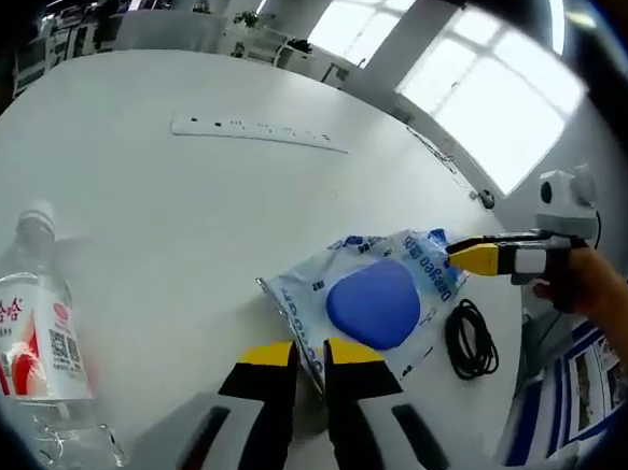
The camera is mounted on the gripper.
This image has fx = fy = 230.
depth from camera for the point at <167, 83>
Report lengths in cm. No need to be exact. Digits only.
27

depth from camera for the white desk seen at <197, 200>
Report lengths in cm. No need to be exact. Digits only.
17

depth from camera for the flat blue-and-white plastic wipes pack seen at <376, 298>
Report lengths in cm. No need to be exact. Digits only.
18

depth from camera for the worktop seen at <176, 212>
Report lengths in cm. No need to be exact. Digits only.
15

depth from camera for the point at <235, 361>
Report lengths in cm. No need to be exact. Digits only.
11

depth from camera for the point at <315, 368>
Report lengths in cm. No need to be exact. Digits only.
11

